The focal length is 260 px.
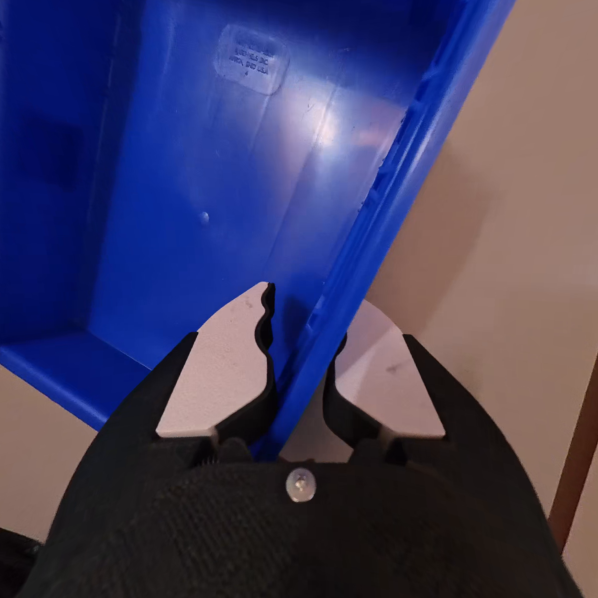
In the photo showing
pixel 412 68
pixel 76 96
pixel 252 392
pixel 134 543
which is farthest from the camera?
pixel 76 96

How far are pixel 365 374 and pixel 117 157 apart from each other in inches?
8.38

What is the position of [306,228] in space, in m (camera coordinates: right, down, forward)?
(0.005, -0.042, 0.157)

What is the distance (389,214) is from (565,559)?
1.004ft

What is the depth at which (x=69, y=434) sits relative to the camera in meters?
0.241

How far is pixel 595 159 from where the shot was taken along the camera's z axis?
0.563 feet

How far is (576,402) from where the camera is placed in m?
0.182

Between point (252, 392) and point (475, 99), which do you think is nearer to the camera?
point (252, 392)

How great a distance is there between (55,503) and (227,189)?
33.6 cm

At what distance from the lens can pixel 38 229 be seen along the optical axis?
0.173 meters

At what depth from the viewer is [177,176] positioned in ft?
0.567

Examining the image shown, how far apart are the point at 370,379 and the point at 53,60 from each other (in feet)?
0.751

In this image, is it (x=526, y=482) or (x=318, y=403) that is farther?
(x=318, y=403)

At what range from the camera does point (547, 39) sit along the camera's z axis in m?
0.171

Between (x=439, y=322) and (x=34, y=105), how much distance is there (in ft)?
0.924

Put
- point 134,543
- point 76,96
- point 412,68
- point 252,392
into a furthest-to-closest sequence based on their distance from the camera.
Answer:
point 76,96 → point 412,68 → point 252,392 → point 134,543

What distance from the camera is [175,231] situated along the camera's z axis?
18.0 cm

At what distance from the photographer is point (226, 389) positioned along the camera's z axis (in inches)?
2.87

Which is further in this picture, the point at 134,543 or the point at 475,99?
the point at 475,99

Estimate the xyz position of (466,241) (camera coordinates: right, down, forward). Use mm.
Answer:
(119, -40, 185)

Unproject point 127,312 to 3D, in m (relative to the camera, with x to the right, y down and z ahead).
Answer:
(-0.130, 0.010, 0.199)

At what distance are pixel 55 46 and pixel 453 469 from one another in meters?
0.254

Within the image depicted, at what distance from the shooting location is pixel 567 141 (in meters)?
0.173
